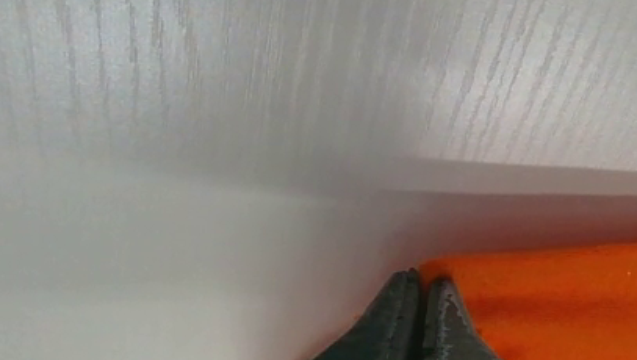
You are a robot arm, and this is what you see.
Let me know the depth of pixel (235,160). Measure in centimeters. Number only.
14.9
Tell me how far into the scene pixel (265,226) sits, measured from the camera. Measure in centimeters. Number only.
16.0
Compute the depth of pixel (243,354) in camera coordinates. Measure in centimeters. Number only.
18.8
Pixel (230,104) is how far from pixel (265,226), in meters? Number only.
0.033
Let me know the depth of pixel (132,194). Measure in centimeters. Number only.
15.5
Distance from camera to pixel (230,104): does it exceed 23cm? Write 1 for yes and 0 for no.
0
